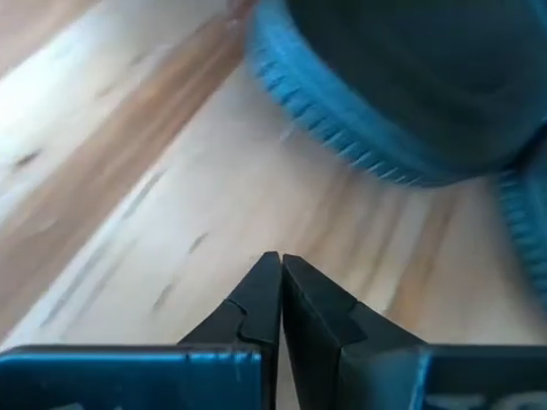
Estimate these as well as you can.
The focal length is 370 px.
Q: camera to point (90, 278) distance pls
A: Approximately 8.9 cm.
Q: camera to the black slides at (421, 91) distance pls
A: Approximately 11.1 cm.
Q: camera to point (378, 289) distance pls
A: Approximately 12.4 cm.
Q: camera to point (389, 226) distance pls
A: Approximately 13.2 cm.
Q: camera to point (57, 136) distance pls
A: Approximately 9.4 cm.
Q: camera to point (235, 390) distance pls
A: Approximately 3.6 cm.
